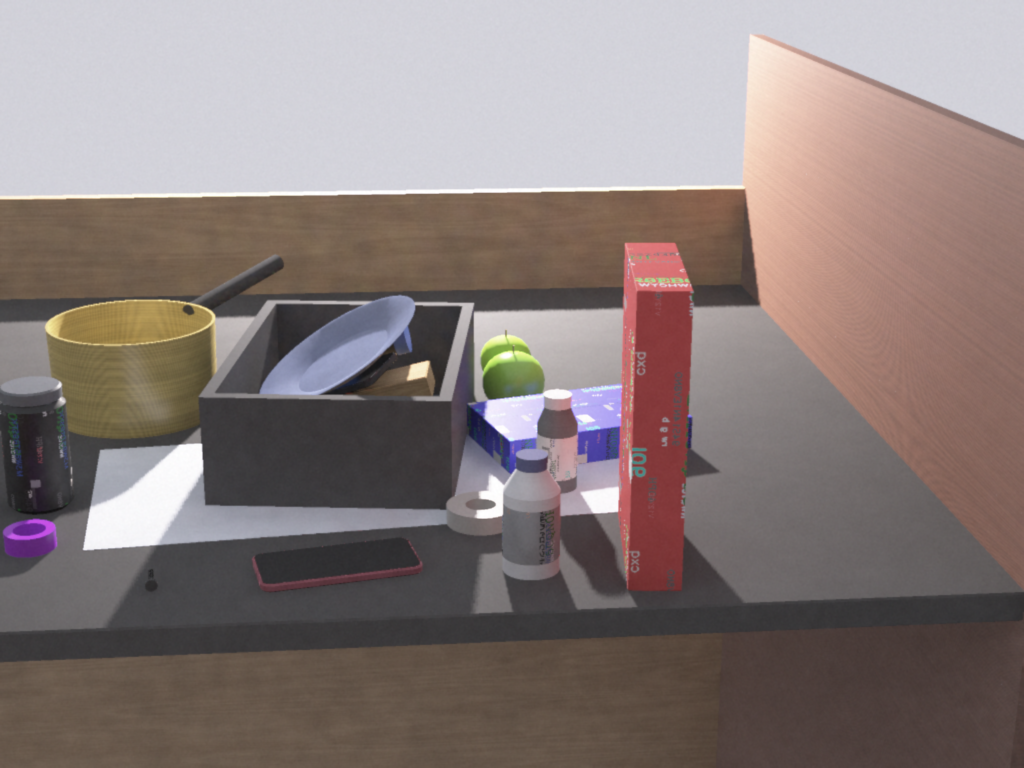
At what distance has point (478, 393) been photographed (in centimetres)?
198.9

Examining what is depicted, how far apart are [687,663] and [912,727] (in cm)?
98.4

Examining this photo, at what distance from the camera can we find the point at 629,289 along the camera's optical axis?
145.7 cm

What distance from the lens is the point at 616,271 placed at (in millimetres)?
2495

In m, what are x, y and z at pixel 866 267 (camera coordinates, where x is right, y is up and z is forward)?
(0.428, 0.141, 1.882)

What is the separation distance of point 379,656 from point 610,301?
29.50 inches

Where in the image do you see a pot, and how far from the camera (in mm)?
(140, 372), 1804 mm

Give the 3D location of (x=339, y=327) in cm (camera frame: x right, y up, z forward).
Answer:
(-20.0, 6.5, 180.3)

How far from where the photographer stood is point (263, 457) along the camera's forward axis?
1.615 m

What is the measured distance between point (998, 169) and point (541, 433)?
1.743 feet

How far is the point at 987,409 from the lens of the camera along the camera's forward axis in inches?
59.98

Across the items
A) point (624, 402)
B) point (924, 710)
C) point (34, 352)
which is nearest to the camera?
point (624, 402)

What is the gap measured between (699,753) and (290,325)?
1.271 meters

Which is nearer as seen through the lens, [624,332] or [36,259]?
[624,332]

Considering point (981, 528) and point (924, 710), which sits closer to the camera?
point (981, 528)

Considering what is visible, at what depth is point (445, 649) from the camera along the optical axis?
267.7cm

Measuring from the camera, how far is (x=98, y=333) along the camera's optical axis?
196.5cm

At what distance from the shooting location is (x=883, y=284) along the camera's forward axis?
5.976 ft
